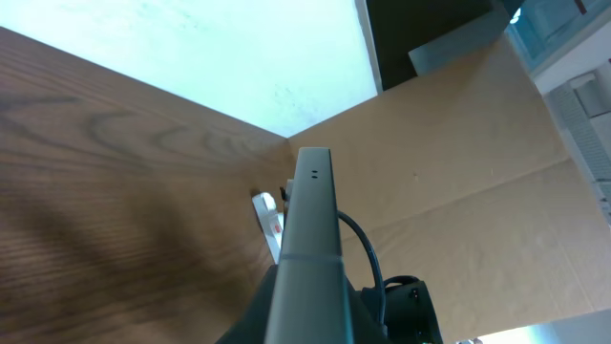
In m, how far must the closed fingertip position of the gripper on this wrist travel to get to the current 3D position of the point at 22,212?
0.307

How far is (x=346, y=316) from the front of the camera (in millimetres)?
63

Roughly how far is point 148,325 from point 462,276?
0.895 m

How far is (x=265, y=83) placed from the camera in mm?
670

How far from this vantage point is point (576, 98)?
257.6 cm

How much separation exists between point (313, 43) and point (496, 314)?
2.994 ft

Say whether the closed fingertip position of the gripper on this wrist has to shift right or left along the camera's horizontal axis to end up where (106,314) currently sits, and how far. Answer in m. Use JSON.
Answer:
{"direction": "left", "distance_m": 0.199}

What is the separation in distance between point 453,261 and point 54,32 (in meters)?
1.045

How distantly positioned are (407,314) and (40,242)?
32.9cm

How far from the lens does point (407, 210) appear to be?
100.0cm

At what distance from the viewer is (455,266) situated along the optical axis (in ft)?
3.113

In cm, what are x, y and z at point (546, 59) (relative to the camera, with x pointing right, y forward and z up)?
(175.9, 226.7, 82.9)

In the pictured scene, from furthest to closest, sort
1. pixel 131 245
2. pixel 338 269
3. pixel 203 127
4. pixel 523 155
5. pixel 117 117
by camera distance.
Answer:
1. pixel 523 155
2. pixel 203 127
3. pixel 117 117
4. pixel 131 245
5. pixel 338 269

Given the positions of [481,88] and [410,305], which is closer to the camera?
[410,305]

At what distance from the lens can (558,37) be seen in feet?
7.385

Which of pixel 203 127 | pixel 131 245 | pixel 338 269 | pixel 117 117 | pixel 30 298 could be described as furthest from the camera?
pixel 203 127

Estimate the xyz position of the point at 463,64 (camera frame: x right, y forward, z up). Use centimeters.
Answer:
(47.7, 94.9, 33.1)

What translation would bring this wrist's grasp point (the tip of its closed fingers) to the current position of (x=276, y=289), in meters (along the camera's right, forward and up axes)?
(-0.006, -0.023, 0.006)

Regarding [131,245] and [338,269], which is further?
[131,245]

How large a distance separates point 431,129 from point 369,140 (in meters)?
0.197

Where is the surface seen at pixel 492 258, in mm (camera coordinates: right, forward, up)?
(546, 915, -257)

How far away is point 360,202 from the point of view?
1052 millimetres

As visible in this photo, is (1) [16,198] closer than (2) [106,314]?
Yes

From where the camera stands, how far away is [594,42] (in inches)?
79.00

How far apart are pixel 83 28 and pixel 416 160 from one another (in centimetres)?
88.8

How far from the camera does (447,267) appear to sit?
3.138 feet

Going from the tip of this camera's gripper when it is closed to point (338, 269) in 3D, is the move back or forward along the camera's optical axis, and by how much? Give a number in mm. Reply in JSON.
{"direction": "back", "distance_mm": 17}
